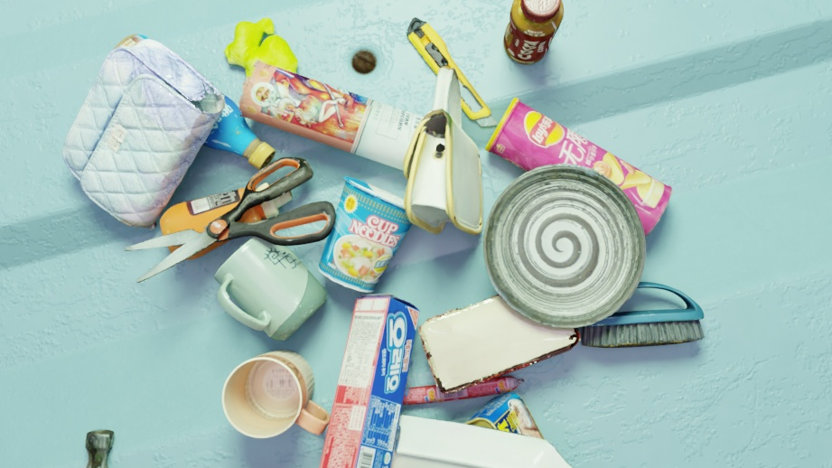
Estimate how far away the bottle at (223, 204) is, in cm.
96.3
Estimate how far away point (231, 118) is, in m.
0.944
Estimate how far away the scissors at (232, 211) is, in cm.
90.5
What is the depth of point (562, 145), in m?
0.926
